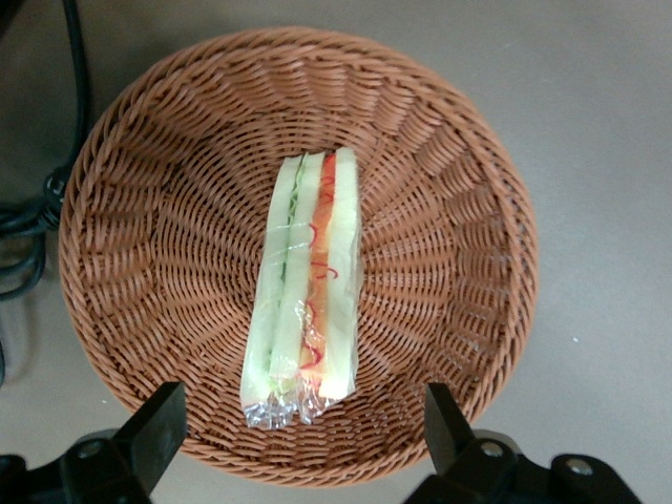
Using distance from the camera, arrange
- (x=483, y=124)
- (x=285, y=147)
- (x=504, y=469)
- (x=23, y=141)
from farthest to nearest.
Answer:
(x=23, y=141) > (x=285, y=147) > (x=483, y=124) > (x=504, y=469)

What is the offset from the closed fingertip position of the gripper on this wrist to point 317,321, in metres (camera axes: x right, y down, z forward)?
(0.002, -0.023, 0.026)

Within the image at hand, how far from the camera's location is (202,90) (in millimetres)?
234

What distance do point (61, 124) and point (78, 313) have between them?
5.35 inches

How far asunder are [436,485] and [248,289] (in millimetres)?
228

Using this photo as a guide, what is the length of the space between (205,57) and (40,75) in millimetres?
148

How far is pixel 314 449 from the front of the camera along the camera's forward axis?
29.5 cm

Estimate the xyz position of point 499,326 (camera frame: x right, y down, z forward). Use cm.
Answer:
(9.9, 4.2, 25.1)

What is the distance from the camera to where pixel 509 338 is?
24.4 cm

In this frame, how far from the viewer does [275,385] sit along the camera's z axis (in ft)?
0.59

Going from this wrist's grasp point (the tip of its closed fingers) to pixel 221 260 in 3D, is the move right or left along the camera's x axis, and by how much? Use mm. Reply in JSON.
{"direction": "left", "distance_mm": 72}

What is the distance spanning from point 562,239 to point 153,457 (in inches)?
11.00

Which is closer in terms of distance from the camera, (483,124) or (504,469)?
(504,469)

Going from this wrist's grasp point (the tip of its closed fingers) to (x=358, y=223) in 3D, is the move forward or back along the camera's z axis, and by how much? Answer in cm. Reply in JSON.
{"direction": "forward", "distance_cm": 6.9}

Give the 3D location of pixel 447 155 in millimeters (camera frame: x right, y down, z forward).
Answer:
(65, -60, 241)

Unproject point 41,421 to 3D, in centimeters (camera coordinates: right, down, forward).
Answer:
(-26.1, 14.4, 35.5)

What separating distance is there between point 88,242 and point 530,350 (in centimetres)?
32.0

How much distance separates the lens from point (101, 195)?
25.1 centimetres

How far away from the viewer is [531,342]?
1.009ft

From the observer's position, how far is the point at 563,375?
31.4cm

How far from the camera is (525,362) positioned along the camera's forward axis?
312mm

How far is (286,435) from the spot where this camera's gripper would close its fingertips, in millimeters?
163

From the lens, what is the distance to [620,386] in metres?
0.31

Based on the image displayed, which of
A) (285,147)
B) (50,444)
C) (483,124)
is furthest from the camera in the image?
(50,444)

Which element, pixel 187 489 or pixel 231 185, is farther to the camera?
pixel 187 489

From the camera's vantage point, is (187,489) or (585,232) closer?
(585,232)

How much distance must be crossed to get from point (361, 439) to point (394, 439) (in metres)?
0.03
